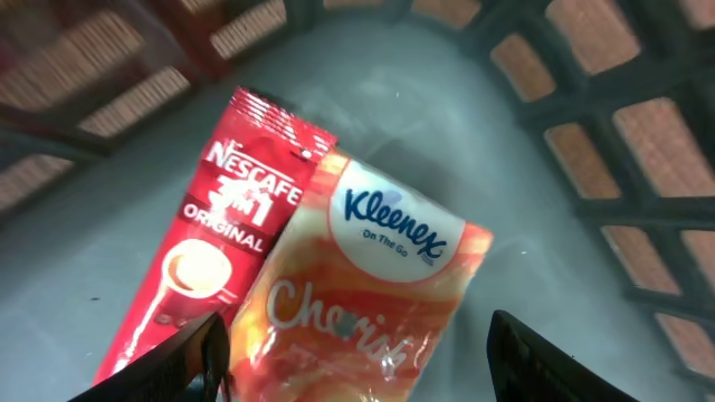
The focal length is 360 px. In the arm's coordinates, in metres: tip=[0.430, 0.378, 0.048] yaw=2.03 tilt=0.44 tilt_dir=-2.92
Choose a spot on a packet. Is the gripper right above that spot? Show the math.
Packet: pixel (375, 257)
Going straight down, the gripper lands at: (354, 330)
Offset right in the image ~ 0.004 m
Offset up in the image ~ 0.020 m
Image right, in the arm's axes = (cos(yaw), sin(yaw)) = (cos(2.03), sin(2.03)) = (-0.443, 0.896)
Image up, in the arm's axes = (-sin(yaw), cos(yaw)) = (-0.896, -0.443)
Move = offset right * image right + offset up * image up = 0.004 * (-0.443, 0.896) + 0.020 * (-0.896, -0.443) = (-0.020, -0.005) m
Goal = tip + move = (0.430, 0.378) + (-0.020, -0.005) = (0.410, 0.373) m
Distance to move = sqrt((-0.020)**2 + (-0.005)**2) = 0.021 m
Lined up (within 0.02 m)? 0.021 >= 0.02, so no
